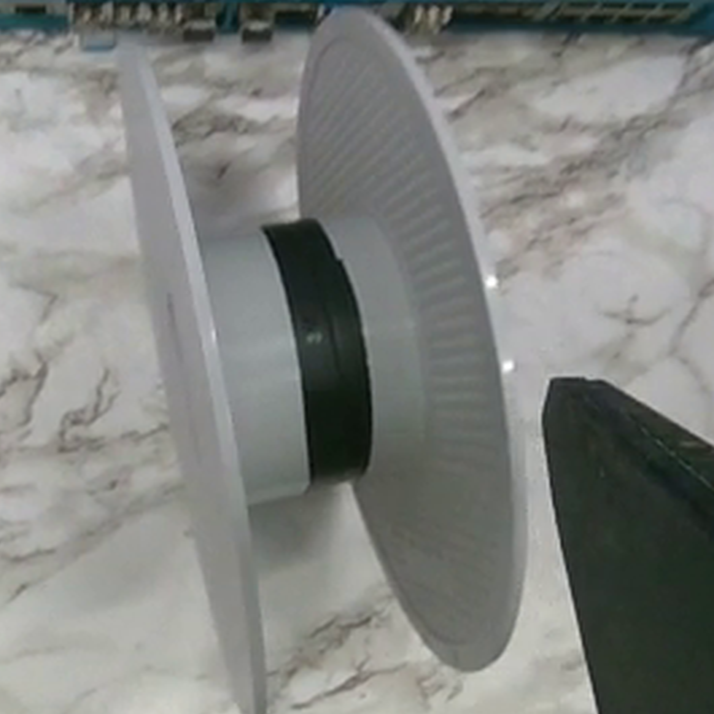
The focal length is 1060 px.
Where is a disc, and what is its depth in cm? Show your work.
Location: (375, 154)
Edge pixels: (354, 11), (479, 668)
Size in the image = √((479 − 354)² + (668 − 11)²) = 669 px
Real size ≈ 17.7 cm
Distance from the camera = focal length × real size / size in the image = 1060 × 17.7 / 669 = 28.0 cm
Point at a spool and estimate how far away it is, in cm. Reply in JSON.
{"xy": [330, 340], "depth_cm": 28.5}
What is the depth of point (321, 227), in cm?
30.2
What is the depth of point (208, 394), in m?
0.22
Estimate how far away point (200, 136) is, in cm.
43.0
